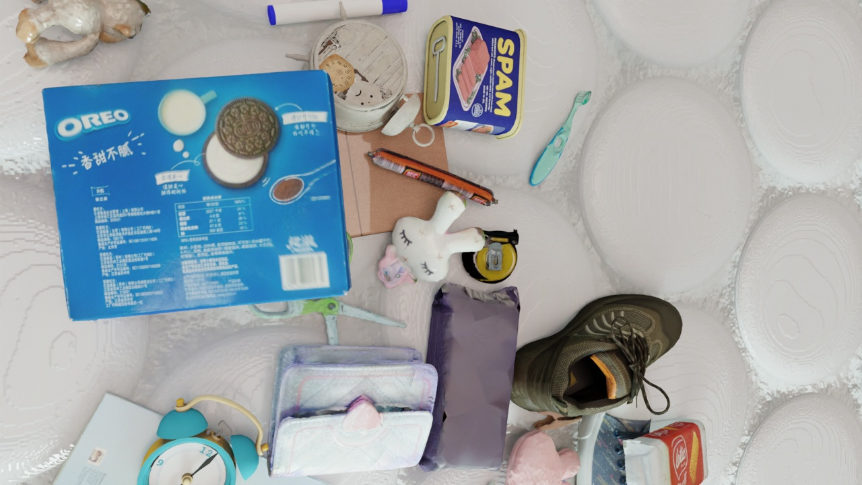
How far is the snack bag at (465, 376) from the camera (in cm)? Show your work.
Edge pixels: (476, 290), (461, 468)
Actual size ≈ 19.2 cm
Size in pixels = √((476 - 461)² + (468 - 290)²) = 179 px
Focal length ≈ 620 px
Depth = focal length × actual size / size in pixels = 620 × 19.2 / 179 = 66.5 cm
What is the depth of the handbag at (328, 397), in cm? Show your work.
Edge pixels: (272, 405), (434, 405)
Actual size ≈ 16.2 cm
Size in pixels = 434 - 272 = 162 px
Depth = focal length × actual size / size in pixels = 620 × 16.2 / 162 = 62.0 cm
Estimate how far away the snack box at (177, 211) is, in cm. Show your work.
Edge pixels: (56, 205), (341, 178)
Actual size ≈ 25.1 cm
Size in pixels = √((341 - 56)² + (205 - 178)²) = 286 px
Depth = focal length × actual size / size in pixels = 620 × 25.1 / 286 = 54.4 cm
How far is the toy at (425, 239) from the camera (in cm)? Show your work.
Edge pixels: (385, 286), (480, 229)
Actual size ≈ 11.6 cm
Size in pixels = √((480 - 385)² + (286 - 229)²) = 111 px
Depth = focal length × actual size / size in pixels = 620 × 11.6 / 111 = 64.8 cm
